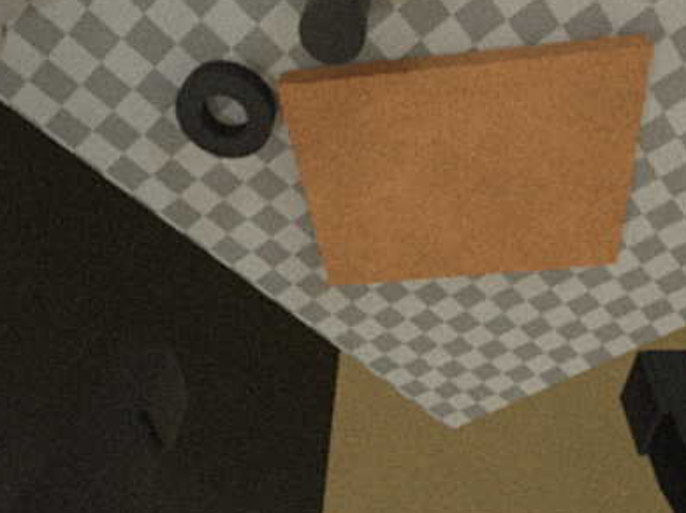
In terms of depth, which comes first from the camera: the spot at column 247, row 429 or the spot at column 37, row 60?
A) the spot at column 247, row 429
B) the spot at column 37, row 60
B
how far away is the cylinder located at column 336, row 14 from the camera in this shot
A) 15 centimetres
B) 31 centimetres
B
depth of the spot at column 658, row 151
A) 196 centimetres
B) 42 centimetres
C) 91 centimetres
B
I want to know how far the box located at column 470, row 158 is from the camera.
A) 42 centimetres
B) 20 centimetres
A
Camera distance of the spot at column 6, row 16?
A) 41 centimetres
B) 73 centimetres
A
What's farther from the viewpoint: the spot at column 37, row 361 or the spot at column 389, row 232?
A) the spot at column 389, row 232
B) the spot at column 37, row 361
B
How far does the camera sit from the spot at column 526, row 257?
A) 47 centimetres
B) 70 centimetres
A
